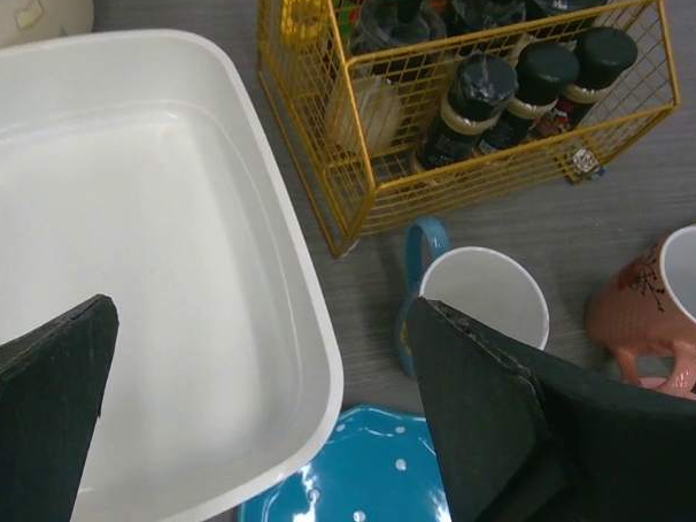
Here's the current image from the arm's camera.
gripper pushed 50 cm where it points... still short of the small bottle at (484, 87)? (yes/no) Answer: No
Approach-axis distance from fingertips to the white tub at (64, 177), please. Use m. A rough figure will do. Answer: 0.24 m
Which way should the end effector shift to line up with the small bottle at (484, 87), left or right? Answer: Right
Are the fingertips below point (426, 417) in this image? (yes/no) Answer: No
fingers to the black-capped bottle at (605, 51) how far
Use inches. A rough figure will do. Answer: 13 in
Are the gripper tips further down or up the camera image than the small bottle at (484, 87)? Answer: Down
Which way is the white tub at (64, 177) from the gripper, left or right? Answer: Left
